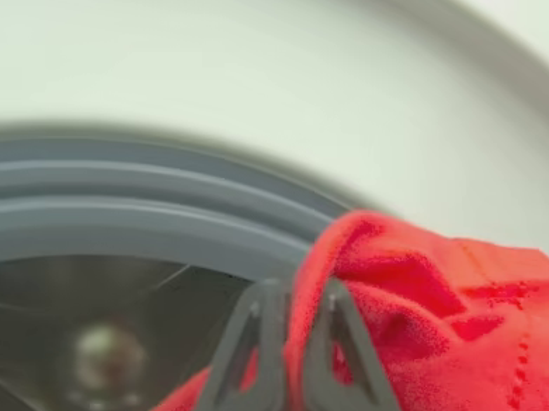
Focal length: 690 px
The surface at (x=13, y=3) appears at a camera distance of 16.2 centimetres.
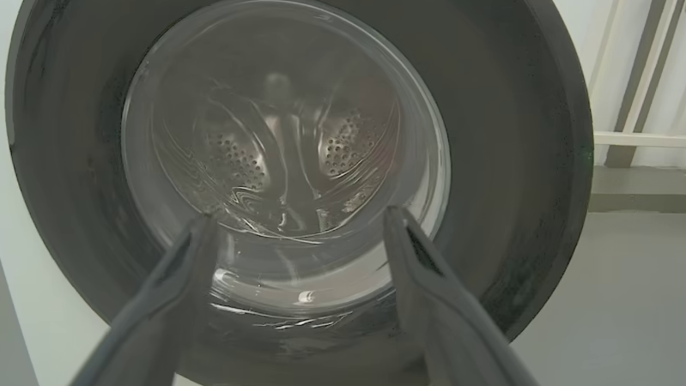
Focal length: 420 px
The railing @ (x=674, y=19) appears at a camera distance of 109.4 centimetres.
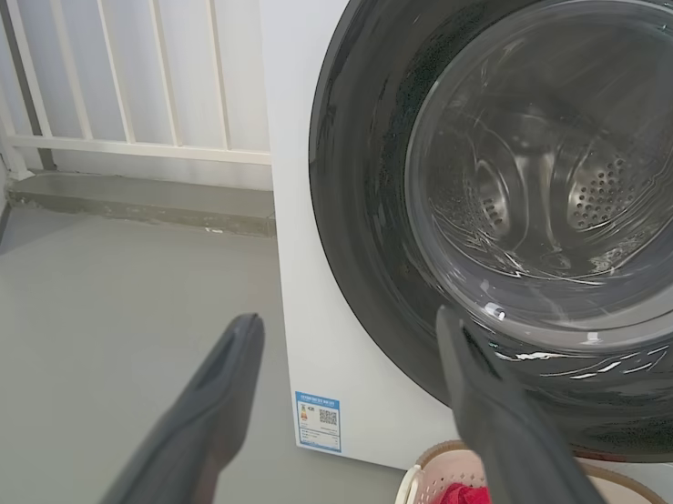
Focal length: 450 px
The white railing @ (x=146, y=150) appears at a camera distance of 137.9 centimetres.
